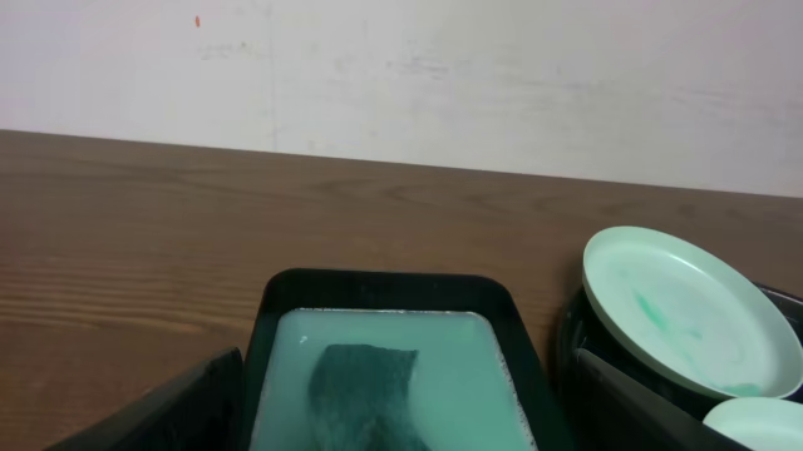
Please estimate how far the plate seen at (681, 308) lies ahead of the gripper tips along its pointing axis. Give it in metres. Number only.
0.227
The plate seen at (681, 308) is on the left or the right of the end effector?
right
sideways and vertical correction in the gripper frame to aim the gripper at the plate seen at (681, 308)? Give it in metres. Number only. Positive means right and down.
[0.253, 0.158]
